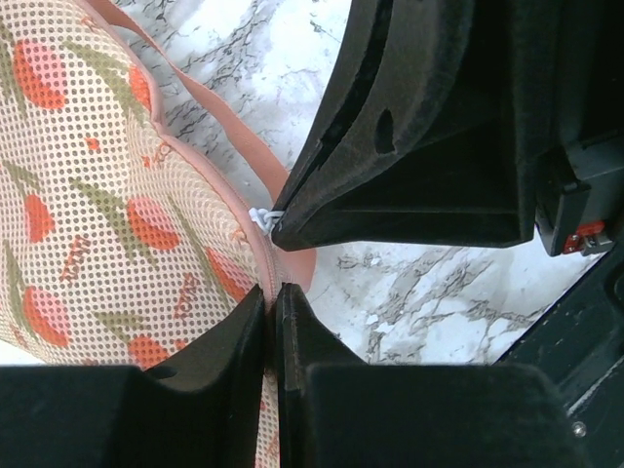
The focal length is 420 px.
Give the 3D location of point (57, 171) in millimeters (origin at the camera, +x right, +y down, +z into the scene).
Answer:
(-111, -27, 178)

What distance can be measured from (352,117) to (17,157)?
0.162 meters

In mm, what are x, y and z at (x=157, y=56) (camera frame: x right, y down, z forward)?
(-92, -106, 247)

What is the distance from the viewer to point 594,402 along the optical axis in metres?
0.306

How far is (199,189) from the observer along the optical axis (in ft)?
0.522

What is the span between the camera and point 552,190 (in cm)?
8.6

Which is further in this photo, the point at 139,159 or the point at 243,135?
the point at 243,135

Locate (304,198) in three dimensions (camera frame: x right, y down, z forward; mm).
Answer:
(-2, -10, 123)

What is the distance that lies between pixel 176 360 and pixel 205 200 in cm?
8.9

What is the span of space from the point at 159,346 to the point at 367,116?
0.141 metres

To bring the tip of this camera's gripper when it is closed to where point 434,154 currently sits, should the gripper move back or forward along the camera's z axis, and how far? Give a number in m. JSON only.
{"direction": "back", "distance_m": 0.042}

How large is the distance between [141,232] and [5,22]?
0.103m

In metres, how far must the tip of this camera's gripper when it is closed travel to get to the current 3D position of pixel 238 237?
0.023

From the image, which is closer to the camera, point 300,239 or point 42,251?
point 300,239

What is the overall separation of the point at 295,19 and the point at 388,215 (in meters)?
0.184

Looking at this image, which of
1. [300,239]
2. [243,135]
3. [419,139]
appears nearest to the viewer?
[419,139]

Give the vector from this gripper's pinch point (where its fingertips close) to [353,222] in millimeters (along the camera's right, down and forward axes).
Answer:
(26, -24, -14)

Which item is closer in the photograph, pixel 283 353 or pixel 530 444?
pixel 530 444

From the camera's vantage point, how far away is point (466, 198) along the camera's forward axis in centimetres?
11.0

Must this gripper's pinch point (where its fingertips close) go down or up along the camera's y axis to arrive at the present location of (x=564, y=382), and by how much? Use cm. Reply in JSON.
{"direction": "down", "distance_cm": 8.5}

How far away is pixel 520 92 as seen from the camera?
0.211 feet

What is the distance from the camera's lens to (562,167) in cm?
8.1

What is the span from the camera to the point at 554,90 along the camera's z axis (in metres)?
0.066

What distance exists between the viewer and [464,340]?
0.950 feet

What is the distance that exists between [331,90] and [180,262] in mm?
105

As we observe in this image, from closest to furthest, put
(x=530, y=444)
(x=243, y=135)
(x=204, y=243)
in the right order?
1. (x=530, y=444)
2. (x=204, y=243)
3. (x=243, y=135)

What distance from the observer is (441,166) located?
11.0 cm
